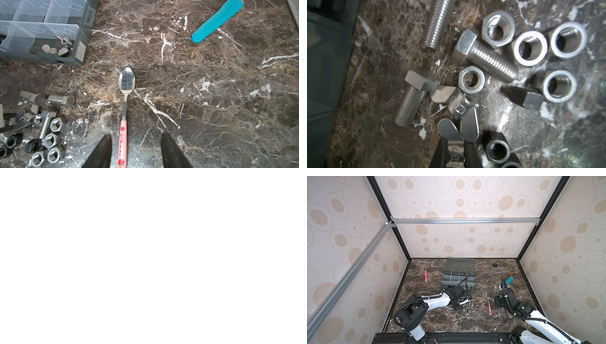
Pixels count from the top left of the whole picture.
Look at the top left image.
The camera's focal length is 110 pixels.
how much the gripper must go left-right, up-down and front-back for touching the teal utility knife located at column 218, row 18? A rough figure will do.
Right 19 cm, up 8 cm and forward 22 cm.
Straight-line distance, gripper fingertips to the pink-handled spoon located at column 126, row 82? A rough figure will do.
13 cm.
